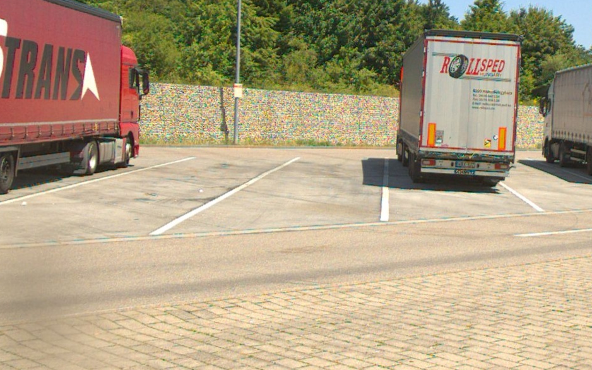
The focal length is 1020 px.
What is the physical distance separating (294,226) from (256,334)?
1020cm

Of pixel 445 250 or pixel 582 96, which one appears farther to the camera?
pixel 582 96

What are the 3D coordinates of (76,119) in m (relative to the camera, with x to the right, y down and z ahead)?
(-5.20, -1.50, 24.97)

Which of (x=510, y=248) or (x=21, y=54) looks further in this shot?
(x=21, y=54)

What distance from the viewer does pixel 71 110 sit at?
24.5 metres

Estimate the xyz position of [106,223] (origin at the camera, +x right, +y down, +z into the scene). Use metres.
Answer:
(-3.06, 0.58, 17.10)

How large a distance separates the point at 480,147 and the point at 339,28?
104ft

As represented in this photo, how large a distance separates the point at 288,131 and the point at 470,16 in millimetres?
24420

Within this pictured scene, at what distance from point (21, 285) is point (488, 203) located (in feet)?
48.4

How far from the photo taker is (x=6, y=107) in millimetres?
20542

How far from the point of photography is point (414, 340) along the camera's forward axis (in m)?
7.09

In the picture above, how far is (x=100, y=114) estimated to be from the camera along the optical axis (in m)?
26.8

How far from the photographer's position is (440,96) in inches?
1035

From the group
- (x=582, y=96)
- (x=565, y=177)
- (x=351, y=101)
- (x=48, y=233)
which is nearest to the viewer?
(x=48, y=233)

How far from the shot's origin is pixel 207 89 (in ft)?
159

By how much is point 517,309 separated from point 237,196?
47.4 ft

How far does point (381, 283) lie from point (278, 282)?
55.2 inches

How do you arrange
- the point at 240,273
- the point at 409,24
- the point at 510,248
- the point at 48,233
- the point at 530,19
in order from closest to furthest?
the point at 240,273 < the point at 510,248 < the point at 48,233 < the point at 409,24 < the point at 530,19

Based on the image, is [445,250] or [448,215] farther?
[448,215]

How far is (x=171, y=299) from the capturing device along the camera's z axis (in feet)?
30.6

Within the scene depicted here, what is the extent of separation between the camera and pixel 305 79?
2193 inches

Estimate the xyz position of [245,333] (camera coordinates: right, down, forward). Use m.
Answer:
(-0.34, 0.99, 7.28)

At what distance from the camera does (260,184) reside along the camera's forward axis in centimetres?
2605
